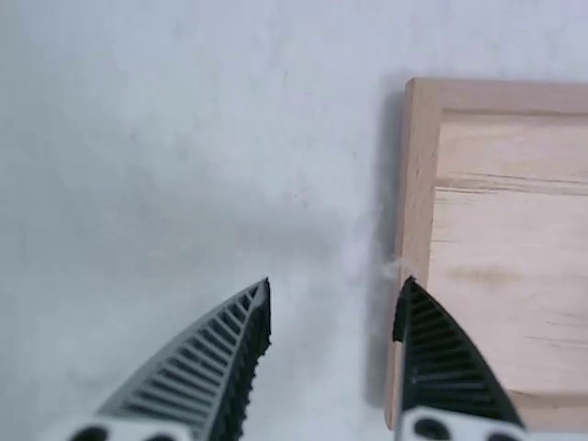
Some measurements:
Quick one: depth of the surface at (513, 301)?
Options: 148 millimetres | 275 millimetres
148 millimetres
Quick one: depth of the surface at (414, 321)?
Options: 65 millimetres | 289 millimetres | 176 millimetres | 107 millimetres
107 millimetres
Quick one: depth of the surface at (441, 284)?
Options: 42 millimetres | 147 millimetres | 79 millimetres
147 millimetres
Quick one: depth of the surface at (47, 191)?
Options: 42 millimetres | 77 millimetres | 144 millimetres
144 millimetres
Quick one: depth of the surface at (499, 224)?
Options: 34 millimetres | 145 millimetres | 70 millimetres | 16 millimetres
145 millimetres
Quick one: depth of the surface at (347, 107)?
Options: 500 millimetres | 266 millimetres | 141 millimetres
141 millimetres
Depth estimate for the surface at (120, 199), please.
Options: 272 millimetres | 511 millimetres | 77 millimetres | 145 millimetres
145 millimetres
